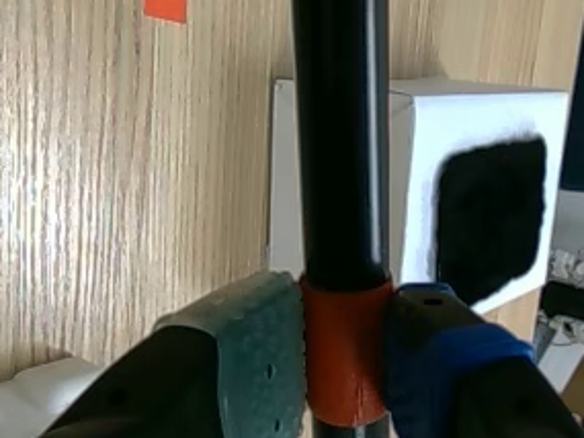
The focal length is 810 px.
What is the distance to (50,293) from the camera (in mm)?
309

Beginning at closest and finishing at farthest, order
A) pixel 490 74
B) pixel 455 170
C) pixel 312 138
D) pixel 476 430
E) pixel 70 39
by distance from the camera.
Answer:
pixel 476 430 < pixel 312 138 < pixel 70 39 < pixel 455 170 < pixel 490 74

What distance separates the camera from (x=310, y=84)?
0.350ft

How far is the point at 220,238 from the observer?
36.6 cm

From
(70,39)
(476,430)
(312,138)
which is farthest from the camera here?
(70,39)

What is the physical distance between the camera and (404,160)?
1.067 feet

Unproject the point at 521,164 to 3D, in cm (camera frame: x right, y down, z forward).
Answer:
(11.3, -2.7, 38.8)

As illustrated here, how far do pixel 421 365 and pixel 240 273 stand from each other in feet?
0.93

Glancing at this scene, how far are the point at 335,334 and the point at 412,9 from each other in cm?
34.9

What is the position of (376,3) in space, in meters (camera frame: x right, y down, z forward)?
(0.011, -0.027, 0.103)

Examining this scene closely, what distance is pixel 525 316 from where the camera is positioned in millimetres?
630

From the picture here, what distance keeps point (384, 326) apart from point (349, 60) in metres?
0.04

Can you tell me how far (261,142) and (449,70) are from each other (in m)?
0.15

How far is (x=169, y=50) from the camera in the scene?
1.069 ft

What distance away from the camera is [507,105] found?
376 mm

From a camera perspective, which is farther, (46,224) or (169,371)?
(46,224)

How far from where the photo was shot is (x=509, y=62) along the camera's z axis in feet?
1.71

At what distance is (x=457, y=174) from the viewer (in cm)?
34.7

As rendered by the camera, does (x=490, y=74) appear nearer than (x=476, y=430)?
No

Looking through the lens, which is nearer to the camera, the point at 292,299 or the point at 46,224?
the point at 292,299

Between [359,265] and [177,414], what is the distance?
36mm

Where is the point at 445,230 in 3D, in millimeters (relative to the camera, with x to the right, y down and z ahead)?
(67, 5, 345)

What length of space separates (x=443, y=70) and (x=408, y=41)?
0.04 meters
